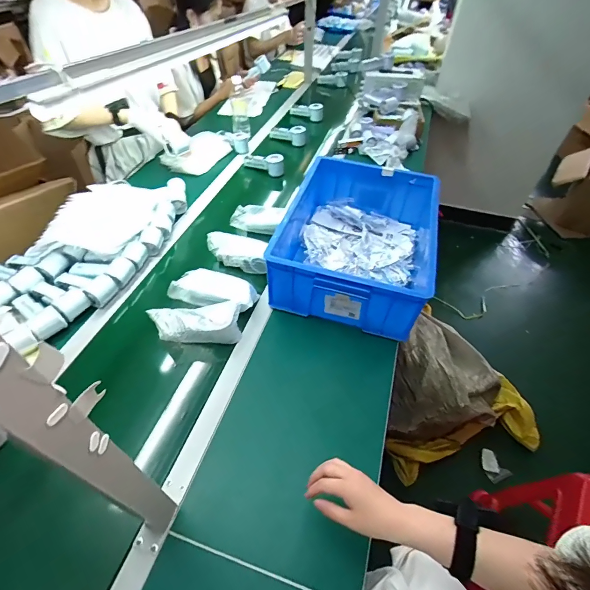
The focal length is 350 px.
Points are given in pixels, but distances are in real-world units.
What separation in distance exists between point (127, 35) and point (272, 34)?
127.9 cm

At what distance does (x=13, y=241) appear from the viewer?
3.457 feet

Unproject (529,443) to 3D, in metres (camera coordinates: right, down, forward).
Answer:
(0.857, 0.542, 1.265)

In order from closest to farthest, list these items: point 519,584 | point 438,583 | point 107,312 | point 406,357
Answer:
point 519,584 < point 438,583 < point 107,312 < point 406,357

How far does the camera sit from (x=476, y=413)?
1099mm

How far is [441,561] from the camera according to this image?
0.391m

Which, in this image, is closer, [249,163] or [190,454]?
[190,454]

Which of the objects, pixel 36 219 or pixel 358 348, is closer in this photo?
pixel 358 348

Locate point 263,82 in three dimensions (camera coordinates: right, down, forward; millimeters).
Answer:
(-173, -1165, 1897)

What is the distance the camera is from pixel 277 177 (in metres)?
1.224

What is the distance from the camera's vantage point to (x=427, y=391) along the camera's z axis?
112.6 cm

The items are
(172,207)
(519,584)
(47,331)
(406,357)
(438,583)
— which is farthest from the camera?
(406,357)

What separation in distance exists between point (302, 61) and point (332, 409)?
177.9cm

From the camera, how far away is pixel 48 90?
21.97 inches

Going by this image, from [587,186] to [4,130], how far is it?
2.763 metres

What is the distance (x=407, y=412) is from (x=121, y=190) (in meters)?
1.118

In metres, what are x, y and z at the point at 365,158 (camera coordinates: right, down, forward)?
(0.267, -0.517, 1.316)

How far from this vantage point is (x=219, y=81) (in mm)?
1780

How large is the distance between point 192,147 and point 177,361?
83.4cm

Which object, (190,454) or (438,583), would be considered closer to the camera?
(438,583)

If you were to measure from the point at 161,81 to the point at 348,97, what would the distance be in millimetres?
1036

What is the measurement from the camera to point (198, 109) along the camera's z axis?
1.651 metres

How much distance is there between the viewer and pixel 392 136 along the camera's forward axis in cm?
136.9
